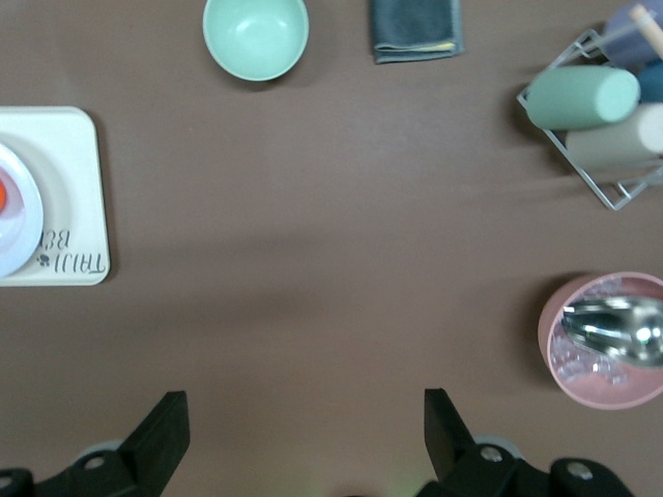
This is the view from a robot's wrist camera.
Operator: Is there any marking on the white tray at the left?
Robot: Yes, it has dark printed lettering that appears upside down, with a small paw-like mark.
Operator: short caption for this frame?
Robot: Gripper above a table with kitchenware
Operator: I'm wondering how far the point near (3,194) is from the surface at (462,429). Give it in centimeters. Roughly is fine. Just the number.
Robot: 74
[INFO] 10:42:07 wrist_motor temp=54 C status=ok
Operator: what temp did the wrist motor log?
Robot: The wrist motor logged 54 C.
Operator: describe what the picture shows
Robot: A dark two-fingered gripper is over a brown table holding a mint bowl, a folded dark cloth, a rack of cups, a white tray with a plate, and a pink bowl with a shiny metal utensil in it.
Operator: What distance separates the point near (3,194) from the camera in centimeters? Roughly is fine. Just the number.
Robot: 60
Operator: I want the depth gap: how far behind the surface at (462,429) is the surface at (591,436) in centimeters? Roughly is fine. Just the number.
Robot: 55
